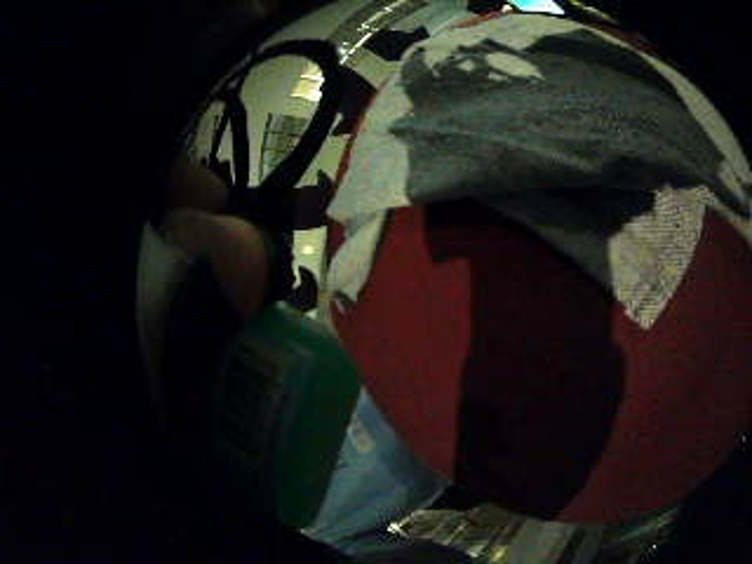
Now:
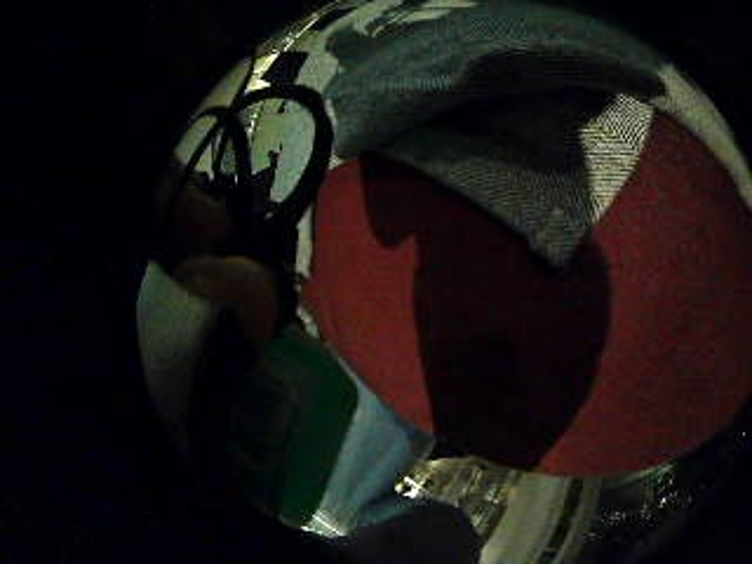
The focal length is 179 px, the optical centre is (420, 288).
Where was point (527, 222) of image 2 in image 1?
[624, 291]
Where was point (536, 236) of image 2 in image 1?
[627, 302]
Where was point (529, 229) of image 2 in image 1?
[622, 297]
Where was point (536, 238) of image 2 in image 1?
[626, 304]
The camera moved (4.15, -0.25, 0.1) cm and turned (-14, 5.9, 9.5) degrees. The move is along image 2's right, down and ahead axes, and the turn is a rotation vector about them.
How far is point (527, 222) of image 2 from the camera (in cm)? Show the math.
Match in image 1: (624, 291)
Lens distortion: too large to triangulate
Estimated depth ≈ 4.9 cm
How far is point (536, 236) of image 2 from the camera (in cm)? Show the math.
Match in image 1: (627, 302)
Lens distortion: too large to triangulate
Estimated depth ≈ 4.8 cm
